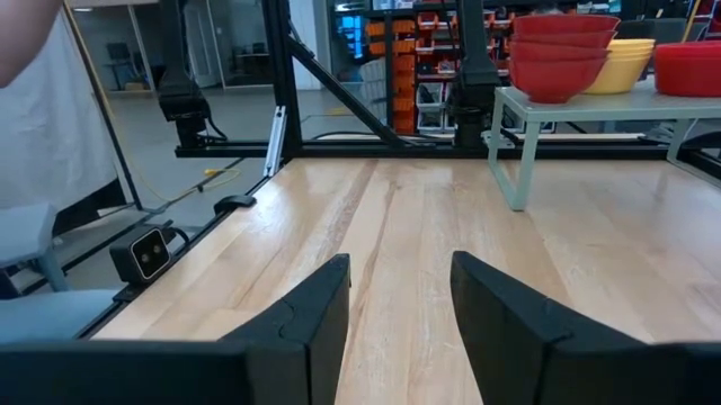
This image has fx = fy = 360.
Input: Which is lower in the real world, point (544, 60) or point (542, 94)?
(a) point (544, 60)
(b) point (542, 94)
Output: (b) point (542, 94)
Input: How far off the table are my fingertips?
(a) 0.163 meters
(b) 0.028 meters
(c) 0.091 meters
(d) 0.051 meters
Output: (a) 0.163 meters
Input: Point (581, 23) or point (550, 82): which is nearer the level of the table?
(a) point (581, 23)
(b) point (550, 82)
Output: (b) point (550, 82)
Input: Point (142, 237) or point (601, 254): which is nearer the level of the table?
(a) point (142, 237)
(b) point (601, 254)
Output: (b) point (601, 254)
